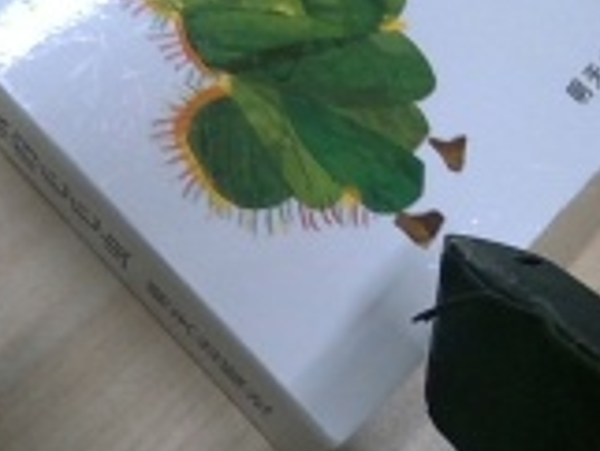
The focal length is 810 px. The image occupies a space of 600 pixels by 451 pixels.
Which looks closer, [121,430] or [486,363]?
[486,363]

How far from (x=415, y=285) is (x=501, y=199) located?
20mm

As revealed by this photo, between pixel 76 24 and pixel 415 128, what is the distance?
0.049 m

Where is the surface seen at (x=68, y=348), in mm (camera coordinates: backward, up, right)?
(-117, -18, -35)

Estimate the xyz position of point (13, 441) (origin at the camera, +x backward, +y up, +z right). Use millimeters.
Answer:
(-108, -31, -40)

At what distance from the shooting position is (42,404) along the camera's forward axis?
0.367 feet

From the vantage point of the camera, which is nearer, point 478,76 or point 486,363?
point 486,363

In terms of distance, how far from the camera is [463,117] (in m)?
0.121

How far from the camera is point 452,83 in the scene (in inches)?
4.84

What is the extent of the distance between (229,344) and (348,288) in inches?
0.64

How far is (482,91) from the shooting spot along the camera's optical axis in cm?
12.5

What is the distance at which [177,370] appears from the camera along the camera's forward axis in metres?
0.121

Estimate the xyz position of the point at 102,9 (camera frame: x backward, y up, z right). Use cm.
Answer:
(-11.0, 3.0, -2.7)

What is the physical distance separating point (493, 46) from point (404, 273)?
0.144 ft

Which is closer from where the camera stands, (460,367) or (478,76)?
(460,367)

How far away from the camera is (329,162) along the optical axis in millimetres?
108

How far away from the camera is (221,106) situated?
0.352 ft

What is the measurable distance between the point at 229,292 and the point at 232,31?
1.53 inches

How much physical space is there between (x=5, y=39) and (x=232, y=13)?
0.035 meters

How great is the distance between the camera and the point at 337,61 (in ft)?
0.381

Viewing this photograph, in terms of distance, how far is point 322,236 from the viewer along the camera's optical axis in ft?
0.340
